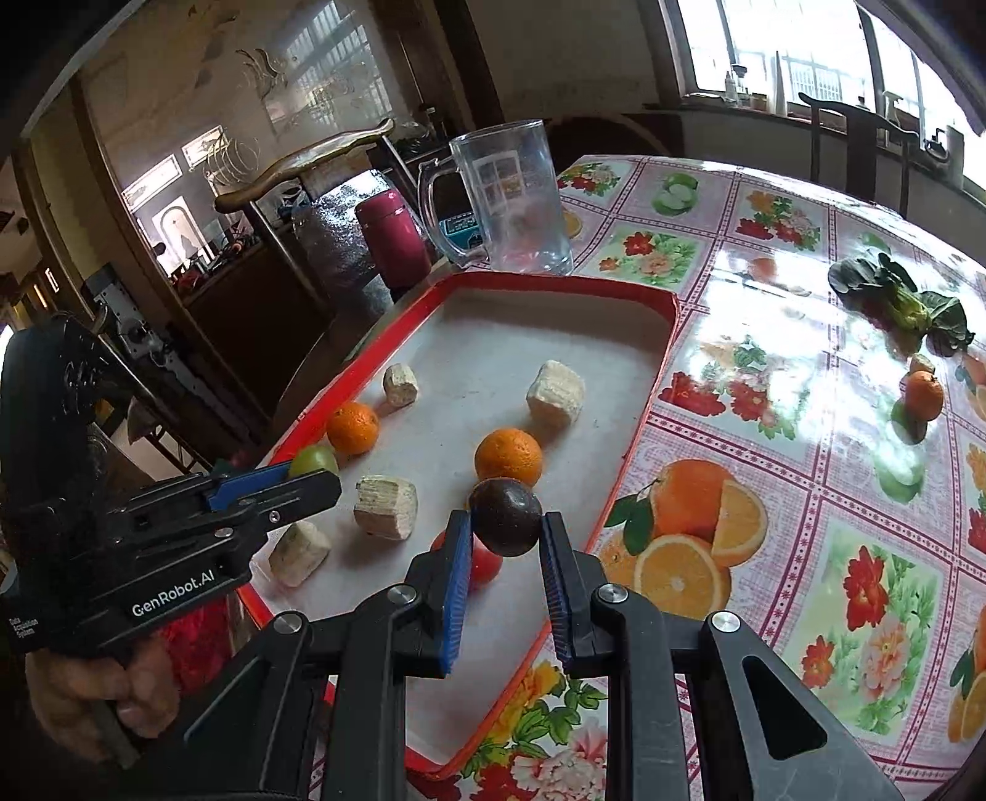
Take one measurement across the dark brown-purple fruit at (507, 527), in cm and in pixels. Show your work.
Physical size ≈ 2.8 cm
Endpoints: (499, 477), (513, 557)
Apparent size = √((513 − 499)² + (557 − 477)²) = 81 px
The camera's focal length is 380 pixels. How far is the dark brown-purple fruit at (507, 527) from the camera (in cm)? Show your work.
Distance from the camera = focal length × physical size / apparent size = 380 × 2.8 / 81 = 13.1 cm
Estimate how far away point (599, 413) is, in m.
0.216
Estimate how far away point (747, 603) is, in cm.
12.8
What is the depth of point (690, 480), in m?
0.176
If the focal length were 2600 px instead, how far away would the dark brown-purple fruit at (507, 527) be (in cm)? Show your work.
Distance from the camera = focal length × physical size / apparent size = 2600 × 2.8 / 81 = 89.9 cm
